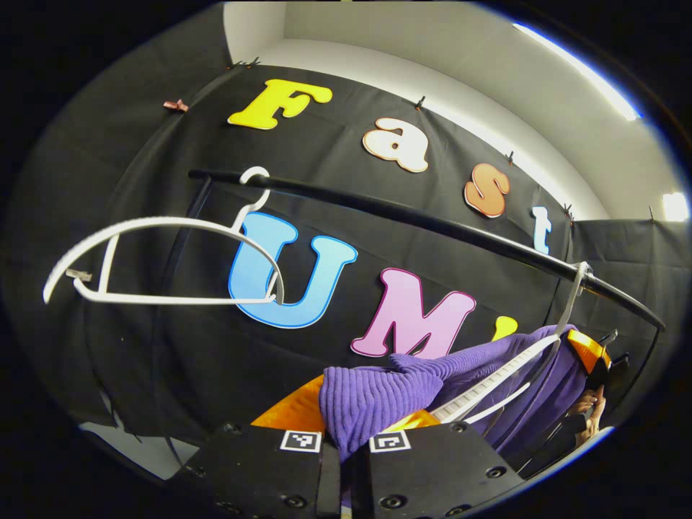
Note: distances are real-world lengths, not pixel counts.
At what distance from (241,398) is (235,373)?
10.2cm

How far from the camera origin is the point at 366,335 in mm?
600

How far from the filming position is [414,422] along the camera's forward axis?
7.4cm

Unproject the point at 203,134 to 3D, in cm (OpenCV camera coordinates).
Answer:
(-49.4, -50.0, 57.6)

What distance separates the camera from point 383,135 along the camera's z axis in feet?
2.195

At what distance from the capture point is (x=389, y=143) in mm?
670

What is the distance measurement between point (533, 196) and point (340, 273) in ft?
3.178

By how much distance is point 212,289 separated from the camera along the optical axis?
1.846 feet

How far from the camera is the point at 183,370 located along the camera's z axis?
0.506 metres

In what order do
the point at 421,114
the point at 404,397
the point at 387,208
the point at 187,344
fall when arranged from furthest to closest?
the point at 421,114
the point at 187,344
the point at 387,208
the point at 404,397

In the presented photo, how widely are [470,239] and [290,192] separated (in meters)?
0.186

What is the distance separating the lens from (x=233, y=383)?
0.528 meters

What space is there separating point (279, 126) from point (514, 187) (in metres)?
0.955

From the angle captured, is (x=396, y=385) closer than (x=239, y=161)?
Yes

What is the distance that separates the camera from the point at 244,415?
0.515 meters

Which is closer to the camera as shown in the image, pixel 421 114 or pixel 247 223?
pixel 247 223

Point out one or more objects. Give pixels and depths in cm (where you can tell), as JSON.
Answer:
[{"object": "black horizontal rail", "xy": [404, 213], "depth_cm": 19.3}, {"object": "white plastic hanger", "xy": [497, 382]}, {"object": "purple ribbed knit garment", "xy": [383, 396], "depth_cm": 8.5}]

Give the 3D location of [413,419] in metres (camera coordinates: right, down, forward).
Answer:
(0.030, 0.080, 0.076)
